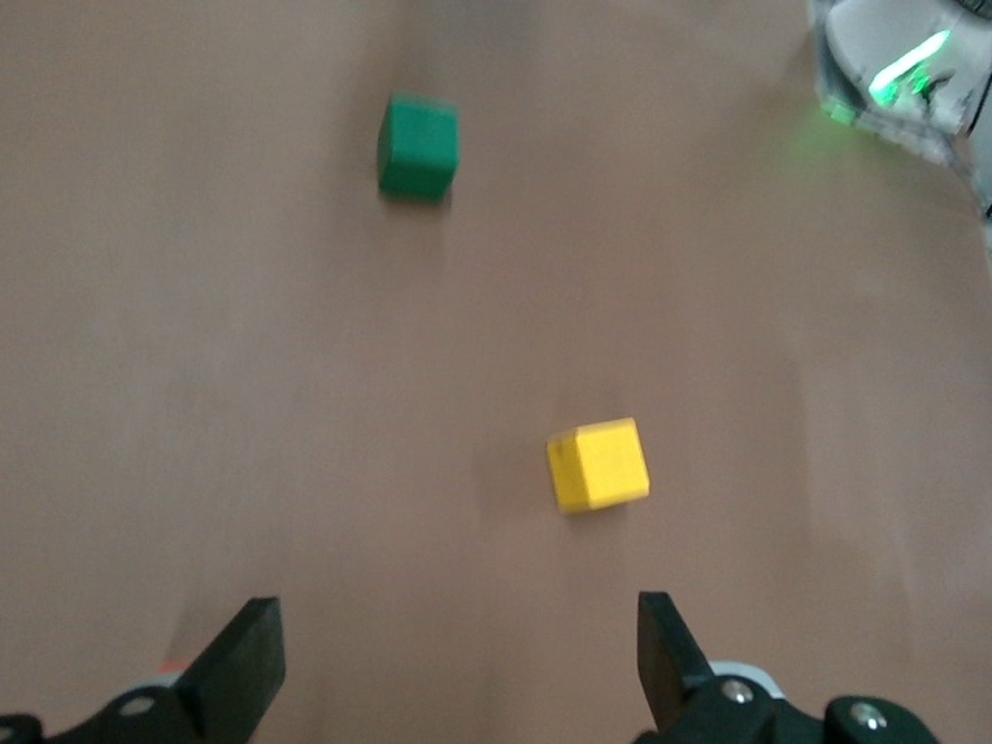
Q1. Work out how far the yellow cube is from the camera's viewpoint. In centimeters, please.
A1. Approx. 41.8 cm.

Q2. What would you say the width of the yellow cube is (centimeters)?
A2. Approx. 6.7 cm.

